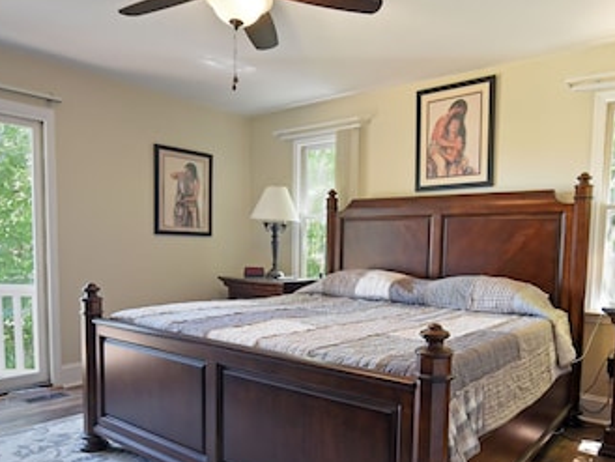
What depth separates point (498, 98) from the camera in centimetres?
377

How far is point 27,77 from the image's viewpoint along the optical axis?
157 inches

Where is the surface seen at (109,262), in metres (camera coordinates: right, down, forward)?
(-1.68, 0.30, 4.41)

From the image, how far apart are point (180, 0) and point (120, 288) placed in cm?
272

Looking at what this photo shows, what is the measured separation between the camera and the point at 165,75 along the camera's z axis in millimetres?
4320

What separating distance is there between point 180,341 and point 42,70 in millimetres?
2817

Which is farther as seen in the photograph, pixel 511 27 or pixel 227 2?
pixel 511 27

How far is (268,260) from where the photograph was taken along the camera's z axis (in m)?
5.34

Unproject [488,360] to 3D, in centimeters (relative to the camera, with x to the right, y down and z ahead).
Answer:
(71, 51, 190)

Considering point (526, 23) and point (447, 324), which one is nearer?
point (447, 324)

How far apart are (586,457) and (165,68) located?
3.93 m

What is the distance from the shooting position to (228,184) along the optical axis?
5374 millimetres

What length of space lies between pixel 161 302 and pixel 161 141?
4.82 feet

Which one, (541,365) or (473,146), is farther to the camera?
(473,146)

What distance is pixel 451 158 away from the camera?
397cm

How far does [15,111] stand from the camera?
394cm

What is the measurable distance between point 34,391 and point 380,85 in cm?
367

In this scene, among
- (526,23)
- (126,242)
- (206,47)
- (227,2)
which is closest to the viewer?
(227,2)

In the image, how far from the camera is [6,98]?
3904 millimetres

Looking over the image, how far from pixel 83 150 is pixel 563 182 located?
3.67 metres

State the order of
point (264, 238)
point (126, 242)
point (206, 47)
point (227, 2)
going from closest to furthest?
point (227, 2) < point (206, 47) < point (126, 242) < point (264, 238)

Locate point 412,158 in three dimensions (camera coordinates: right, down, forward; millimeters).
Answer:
(870, -575, 4217)

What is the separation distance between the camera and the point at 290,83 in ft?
14.5
